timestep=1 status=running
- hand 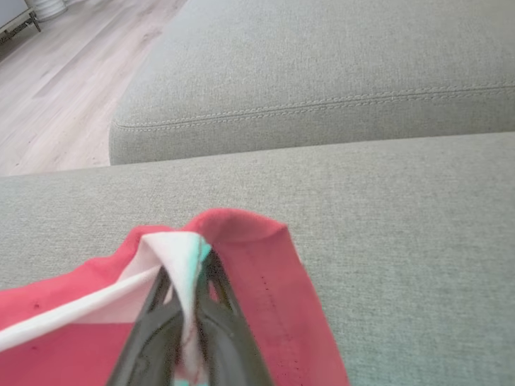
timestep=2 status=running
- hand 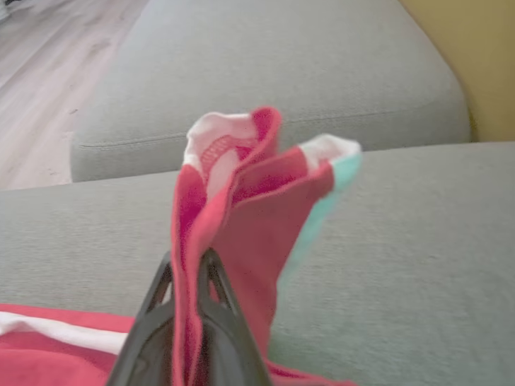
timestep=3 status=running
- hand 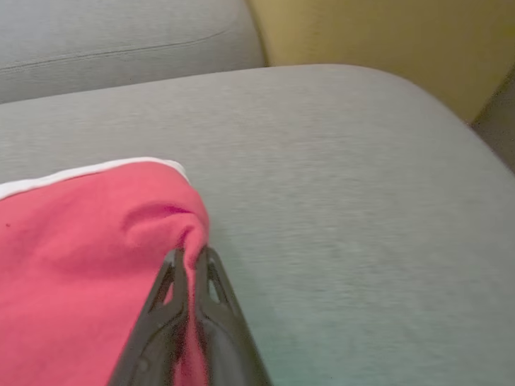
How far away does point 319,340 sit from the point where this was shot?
Approximately 16.7 cm.
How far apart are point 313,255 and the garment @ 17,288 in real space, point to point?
15.1 cm or so.
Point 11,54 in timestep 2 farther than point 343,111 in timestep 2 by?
150.2 cm, approximately.
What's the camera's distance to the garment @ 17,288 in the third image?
Roughly 13.4 cm from the viewpoint.
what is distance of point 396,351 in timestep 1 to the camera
Approximately 14.7 cm.
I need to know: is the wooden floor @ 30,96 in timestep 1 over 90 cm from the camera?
yes
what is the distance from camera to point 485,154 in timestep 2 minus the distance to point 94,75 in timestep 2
Looks like -118.4 cm.
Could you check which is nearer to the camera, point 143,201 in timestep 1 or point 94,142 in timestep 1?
It's point 143,201 in timestep 1.
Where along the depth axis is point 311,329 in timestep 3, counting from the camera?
Roughly 17.0 cm.
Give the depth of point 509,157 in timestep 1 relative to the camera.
24.5 cm, roughly.
